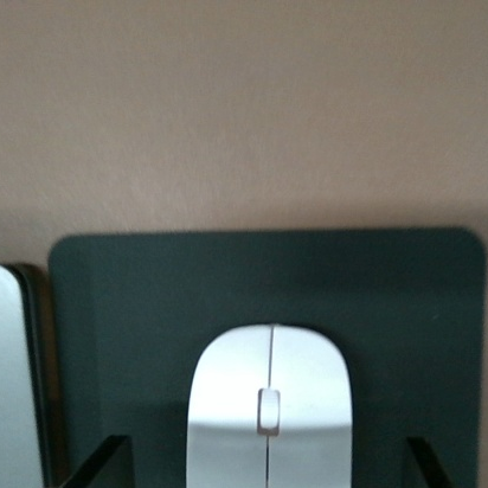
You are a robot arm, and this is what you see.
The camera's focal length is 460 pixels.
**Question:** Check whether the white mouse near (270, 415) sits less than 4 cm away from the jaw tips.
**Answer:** Yes.

